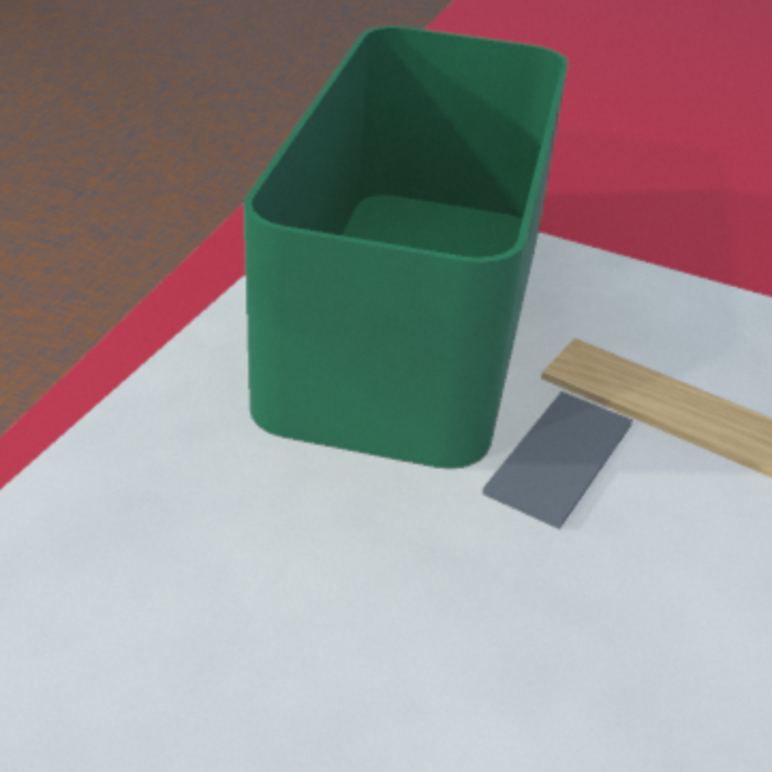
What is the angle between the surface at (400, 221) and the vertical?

90°

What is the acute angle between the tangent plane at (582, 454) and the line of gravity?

90°

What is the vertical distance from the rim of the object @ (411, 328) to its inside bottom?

8.8cm

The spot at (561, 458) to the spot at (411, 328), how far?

8.4cm

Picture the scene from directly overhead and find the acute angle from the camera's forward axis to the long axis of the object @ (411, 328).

10°

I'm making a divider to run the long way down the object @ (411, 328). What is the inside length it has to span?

19.6cm

